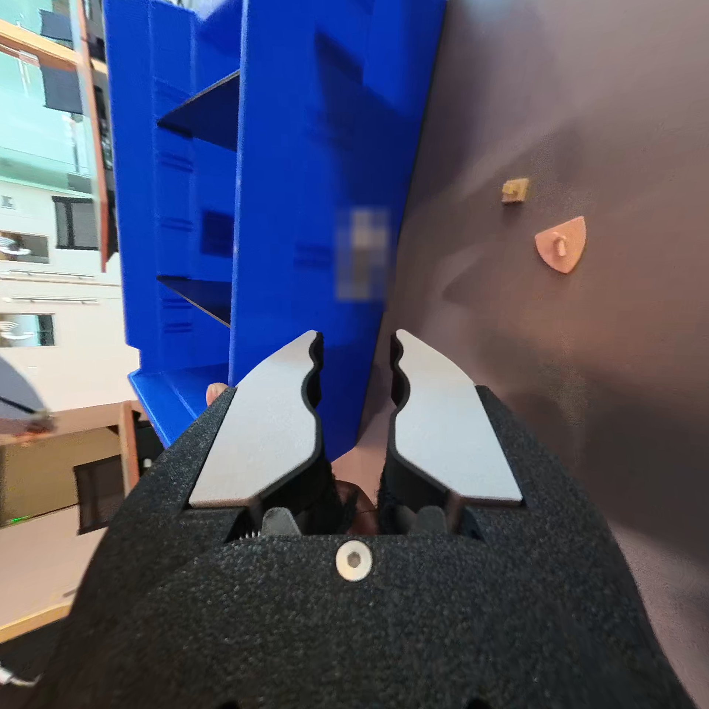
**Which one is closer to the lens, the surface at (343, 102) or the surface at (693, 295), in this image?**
That's the surface at (693, 295).

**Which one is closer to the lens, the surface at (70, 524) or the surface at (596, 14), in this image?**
That's the surface at (596, 14).

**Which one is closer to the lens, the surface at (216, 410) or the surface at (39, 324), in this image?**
That's the surface at (216, 410).

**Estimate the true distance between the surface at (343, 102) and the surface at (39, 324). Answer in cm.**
Close to 520.8 centimetres.

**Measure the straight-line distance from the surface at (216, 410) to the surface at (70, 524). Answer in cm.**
Best guess: 647.9 centimetres.

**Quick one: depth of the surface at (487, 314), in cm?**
Around 14.0 centimetres.

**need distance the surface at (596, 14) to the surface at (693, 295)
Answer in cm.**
About 10.3 centimetres, straight-line.

